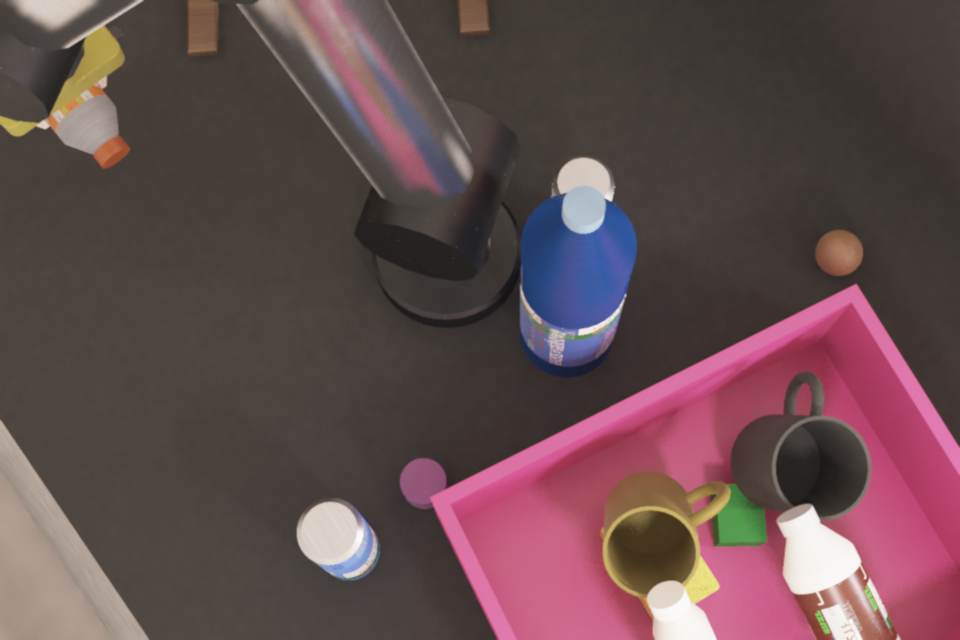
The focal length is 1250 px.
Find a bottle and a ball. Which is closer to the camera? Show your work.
Bottle: at (573, 280), depth ~ 92.2 cm
Ball: at (839, 252), depth ~ 114.3 cm
Comparison: 92.2 < 114.3
Closer to the camera: bottle
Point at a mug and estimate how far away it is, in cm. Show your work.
Location: (804, 460)
Endpoints: (761, 417), (853, 508)
Size in the image = sqrt((853 - 761)**2 + (508 - 417)**2) = 129 px
Actual size ~ 10.7 cm
Distance = focal length * actual size / size in the image = 1250 * 10.7 / 129 = 103.7 cm
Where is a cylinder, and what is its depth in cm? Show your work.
Location: (422, 482)
Endpoints: (408, 500), (437, 463)
Size in the image = sqrt((437 - 408)**2 + (500 - 463)**2) = 47 px
Actual size ~ 4.1 cm
Distance = focal length * actual size / size in the image = 1250 * 4.1 / 47 = 109.0 cm
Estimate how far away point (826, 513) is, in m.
1.004
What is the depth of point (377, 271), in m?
1.158
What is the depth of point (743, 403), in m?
1.142
